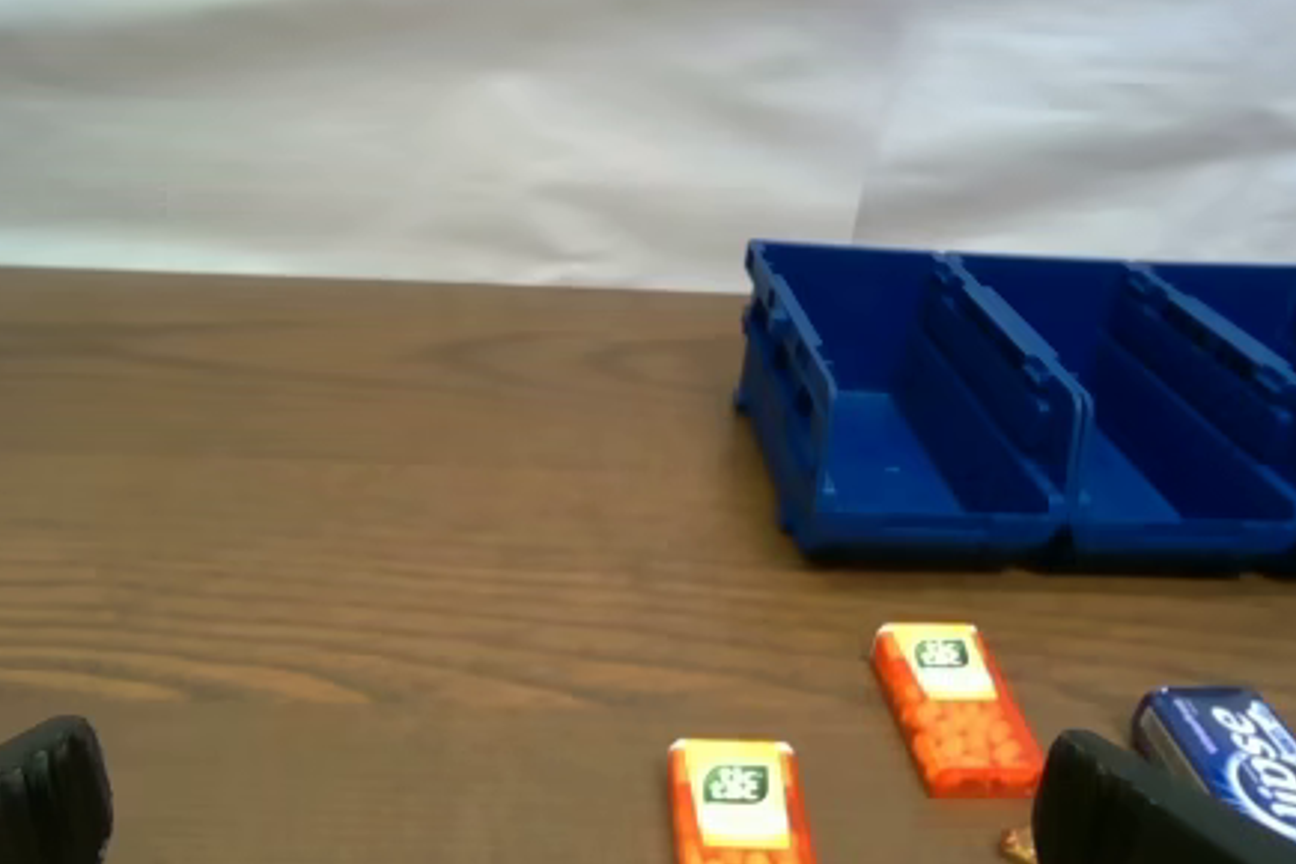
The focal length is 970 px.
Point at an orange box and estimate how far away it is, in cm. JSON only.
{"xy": [746, 862], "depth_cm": 26.9}
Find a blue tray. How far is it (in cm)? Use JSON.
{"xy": [1020, 409], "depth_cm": 39.3}
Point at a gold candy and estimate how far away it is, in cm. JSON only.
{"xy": [1011, 841], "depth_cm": 29.2}
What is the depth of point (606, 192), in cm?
60.4
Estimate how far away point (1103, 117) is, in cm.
58.0
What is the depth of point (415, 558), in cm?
39.6
